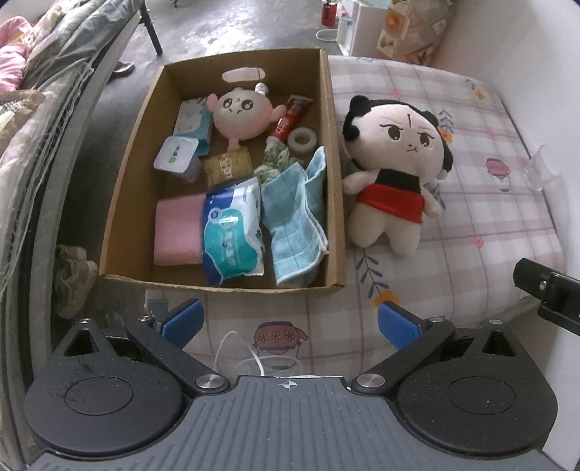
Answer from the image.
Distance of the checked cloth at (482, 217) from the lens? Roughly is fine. I'd say 37 cm.
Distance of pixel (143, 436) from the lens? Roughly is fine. I'd say 4 cm.
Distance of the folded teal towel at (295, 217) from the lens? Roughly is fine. I'd say 35 cm.
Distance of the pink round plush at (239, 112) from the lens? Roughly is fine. I'd say 37 cm.
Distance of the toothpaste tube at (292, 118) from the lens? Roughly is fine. I'd say 42 cm.
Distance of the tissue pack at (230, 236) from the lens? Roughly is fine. I'd say 33 cm.
